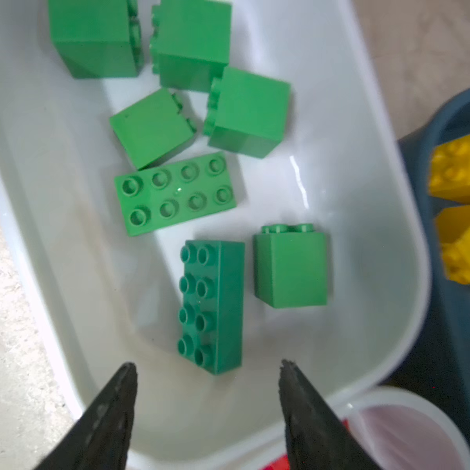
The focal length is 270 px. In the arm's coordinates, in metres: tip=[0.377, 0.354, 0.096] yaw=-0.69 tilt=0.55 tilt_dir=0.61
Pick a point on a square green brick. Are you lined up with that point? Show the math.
Square green brick: pixel (248, 100)
Spot straight below the gripper: (190, 333)
Error right in the image ≈ 0.031 m
Error up in the image ≈ 0.120 m
Image right, in the arm's axes = (cos(yaw), sin(yaw)) = (cos(-0.69), sin(-0.69)) = (0.771, -0.637)
Image up, in the arm's axes = (-sin(yaw), cos(yaw)) = (0.637, 0.771)
Move = error right × image right + error up × image up = 0.031 × (0.771, -0.637) + 0.120 × (0.637, 0.771) = (0.100, 0.073) m
Goal = tip + move = (0.377, 0.354) + (0.100, 0.073) = (0.477, 0.427) m
Length of the move = √(0.100² + 0.073²) = 0.124 m
Lined up (within 0.02 m)? 0.124 ≥ 0.02, so no
